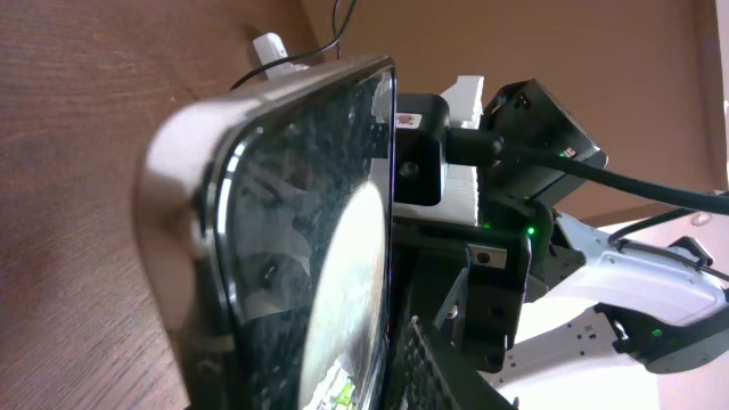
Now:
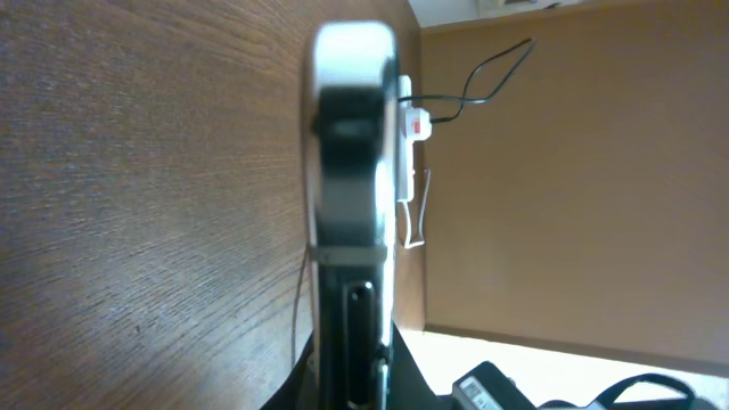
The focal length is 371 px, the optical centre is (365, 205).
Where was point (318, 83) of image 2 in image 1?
moved
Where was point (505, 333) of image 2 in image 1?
hidden
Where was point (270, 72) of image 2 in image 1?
[18, 133]
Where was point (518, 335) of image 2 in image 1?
hidden
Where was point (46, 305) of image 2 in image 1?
out of view
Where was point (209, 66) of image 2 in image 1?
out of view
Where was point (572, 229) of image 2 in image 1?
hidden
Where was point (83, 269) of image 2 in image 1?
out of view
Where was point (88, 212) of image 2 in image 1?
out of view
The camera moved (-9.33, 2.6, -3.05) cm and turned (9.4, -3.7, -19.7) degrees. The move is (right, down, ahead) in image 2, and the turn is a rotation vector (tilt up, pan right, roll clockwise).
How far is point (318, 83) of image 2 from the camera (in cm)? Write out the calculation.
Match in image 1: it moved, so can't triangulate
Depth ≈ 5.4 cm
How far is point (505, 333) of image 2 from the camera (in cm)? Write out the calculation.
Match in image 1: hidden, so can't triangulate
Depth ≈ 95.7 cm
